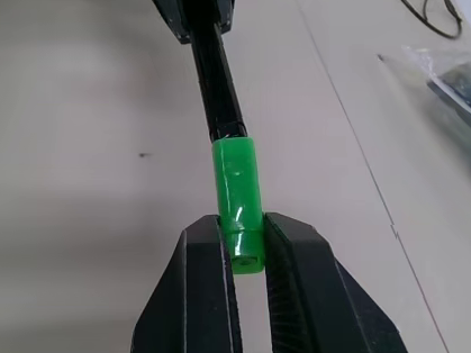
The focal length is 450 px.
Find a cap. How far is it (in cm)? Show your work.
Location: (236, 204)
Opposite edges: (231, 137), (248, 274)
Apparent span = √((248 - 231)² + (274 - 137)²) = 138 px
Real span ≈ 3.3 cm
Depth = focal length · real span / apparent span = 450 · 3.3 / 138 = 10.8 cm
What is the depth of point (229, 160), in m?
0.107
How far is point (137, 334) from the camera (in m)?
0.065
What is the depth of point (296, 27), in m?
0.380
